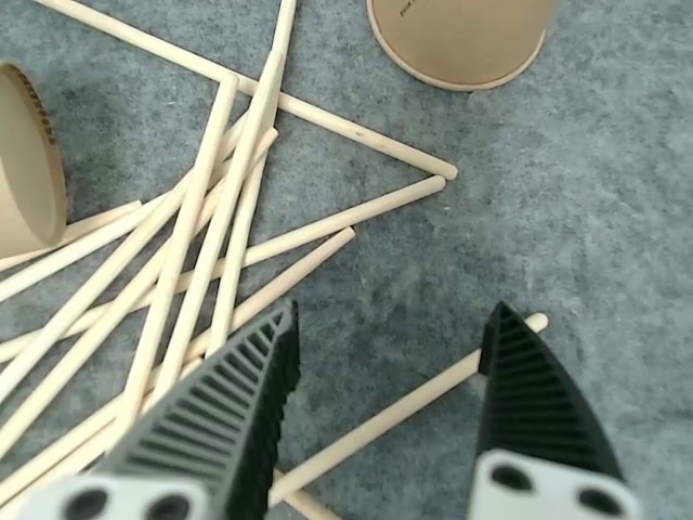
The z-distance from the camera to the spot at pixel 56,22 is 15 cm.
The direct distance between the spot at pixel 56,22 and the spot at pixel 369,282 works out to 12 cm.
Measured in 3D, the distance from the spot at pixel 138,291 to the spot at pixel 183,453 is 7 cm.
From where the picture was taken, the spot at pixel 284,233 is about 14 cm away.
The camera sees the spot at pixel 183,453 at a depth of 8 cm.
